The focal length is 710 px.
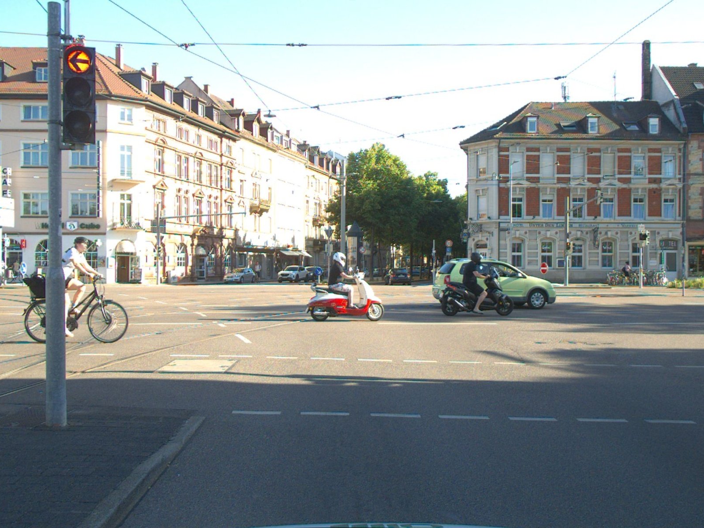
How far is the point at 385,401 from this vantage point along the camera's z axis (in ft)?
25.3

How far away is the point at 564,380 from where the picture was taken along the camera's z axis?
30.1 feet

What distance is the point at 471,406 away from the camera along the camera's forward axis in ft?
24.7

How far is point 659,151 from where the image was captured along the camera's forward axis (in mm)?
58305

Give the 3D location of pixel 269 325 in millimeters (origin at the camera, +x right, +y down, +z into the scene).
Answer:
(-1820, 1302, 15651)

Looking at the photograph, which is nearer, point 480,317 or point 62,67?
point 62,67

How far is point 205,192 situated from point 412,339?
5918 centimetres

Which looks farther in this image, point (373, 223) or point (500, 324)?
point (373, 223)

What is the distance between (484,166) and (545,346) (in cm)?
4770

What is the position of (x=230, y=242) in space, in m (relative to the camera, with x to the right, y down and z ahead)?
(-12.75, -2.17, 74.76)

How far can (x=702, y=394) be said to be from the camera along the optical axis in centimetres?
852

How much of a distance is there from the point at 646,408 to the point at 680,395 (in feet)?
3.72

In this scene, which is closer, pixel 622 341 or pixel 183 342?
pixel 183 342

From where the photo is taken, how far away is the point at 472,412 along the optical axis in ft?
24.0

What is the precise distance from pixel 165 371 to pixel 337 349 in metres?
3.48

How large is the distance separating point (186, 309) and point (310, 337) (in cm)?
842

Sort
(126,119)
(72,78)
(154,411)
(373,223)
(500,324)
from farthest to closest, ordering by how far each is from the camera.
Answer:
(373,223), (126,119), (500,324), (154,411), (72,78)

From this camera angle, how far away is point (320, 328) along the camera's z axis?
50.0 feet

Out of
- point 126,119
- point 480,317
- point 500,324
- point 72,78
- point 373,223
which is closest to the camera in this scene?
point 72,78

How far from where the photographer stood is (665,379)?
9483 millimetres

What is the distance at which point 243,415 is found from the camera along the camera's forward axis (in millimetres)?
6938

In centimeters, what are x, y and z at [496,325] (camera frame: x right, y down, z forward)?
(336, 136, 1660)

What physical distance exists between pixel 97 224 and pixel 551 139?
3720 cm
